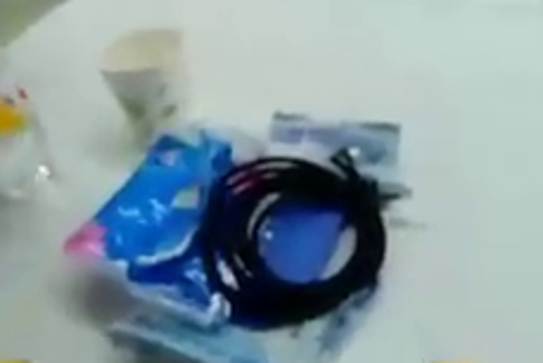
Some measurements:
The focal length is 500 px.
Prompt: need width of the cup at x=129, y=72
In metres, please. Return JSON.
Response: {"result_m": 0.059}

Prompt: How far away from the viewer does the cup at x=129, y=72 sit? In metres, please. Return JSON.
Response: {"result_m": 0.365}

